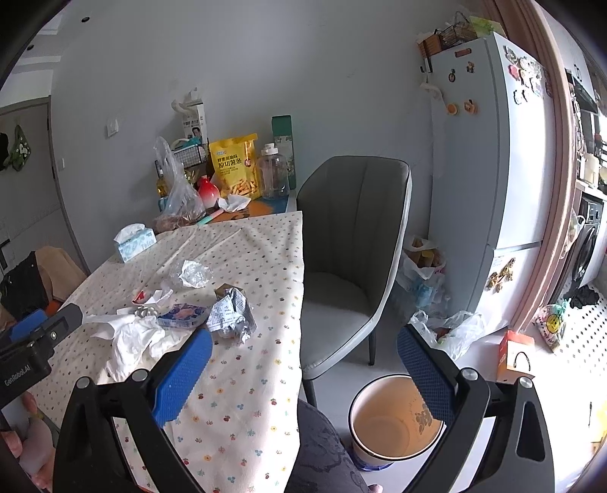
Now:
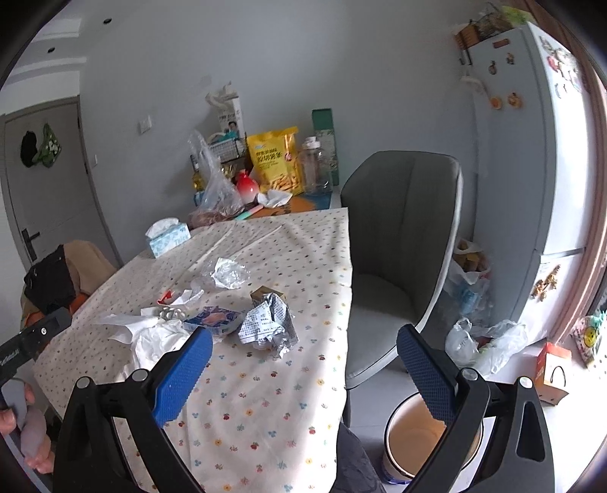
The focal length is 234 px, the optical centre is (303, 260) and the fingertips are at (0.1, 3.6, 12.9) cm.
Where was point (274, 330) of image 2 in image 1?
[236, 319]
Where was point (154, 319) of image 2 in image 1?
[131, 316]
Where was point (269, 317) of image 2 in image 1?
[231, 308]
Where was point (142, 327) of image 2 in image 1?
[122, 323]
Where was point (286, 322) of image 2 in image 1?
[246, 313]
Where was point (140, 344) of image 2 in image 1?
[121, 339]
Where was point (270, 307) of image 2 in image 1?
[232, 300]
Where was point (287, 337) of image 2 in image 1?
[247, 325]
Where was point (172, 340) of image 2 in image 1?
[148, 335]
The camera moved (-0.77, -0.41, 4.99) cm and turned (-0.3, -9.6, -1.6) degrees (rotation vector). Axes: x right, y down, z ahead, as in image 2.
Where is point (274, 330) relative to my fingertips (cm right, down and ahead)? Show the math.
Same point in image 1: (236, 319)
Lens distortion: too large to triangulate
Depth ≈ 25.0 cm
Right of the camera ≈ -3.2 cm
Down from the camera ≈ 7.9 cm
From the fingertips = (right, down, depth) - fingertips = (-3.2, 7.9, 25.0) - (0.1, 3.6, 12.9) = (-3.3, 4.3, 12.1) cm
Is that point where the fingertips would close? no
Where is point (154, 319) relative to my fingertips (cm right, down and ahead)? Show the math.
Same point in image 1: (131, 316)
Lens distortion: too large to triangulate
Depth ≈ 26.5 cm
Right of the camera ≈ -20.5 cm
Down from the camera ≈ 8.2 cm
From the fingertips = (right, down, depth) - fingertips = (-20.5, 8.2, 26.5) - (0.1, 3.6, 12.9) = (-20.6, 4.6, 13.6) cm
Is that point where the fingertips would close? no
